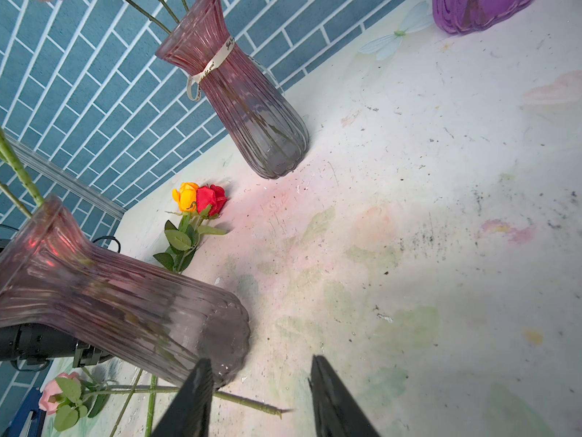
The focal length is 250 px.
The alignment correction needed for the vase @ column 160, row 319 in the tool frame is 8.0 centimeters to the left and 7.1 centimeters down.
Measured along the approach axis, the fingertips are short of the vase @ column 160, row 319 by 9.3 centimeters.
